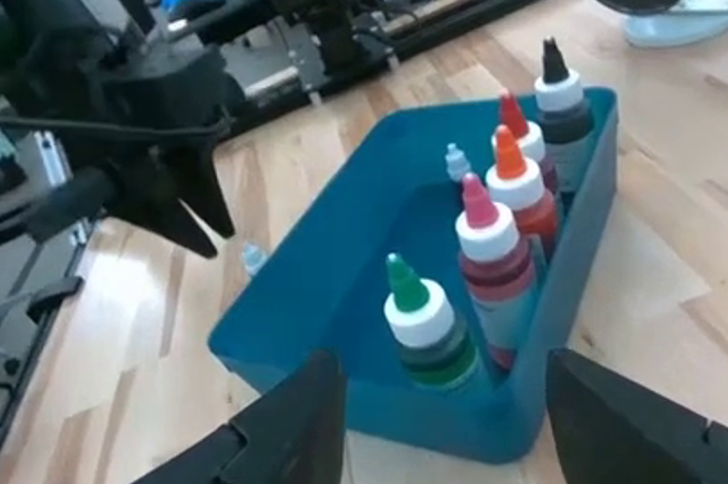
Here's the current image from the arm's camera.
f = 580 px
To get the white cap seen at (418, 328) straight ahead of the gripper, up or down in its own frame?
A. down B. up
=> A
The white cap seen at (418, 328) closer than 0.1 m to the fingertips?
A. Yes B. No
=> B
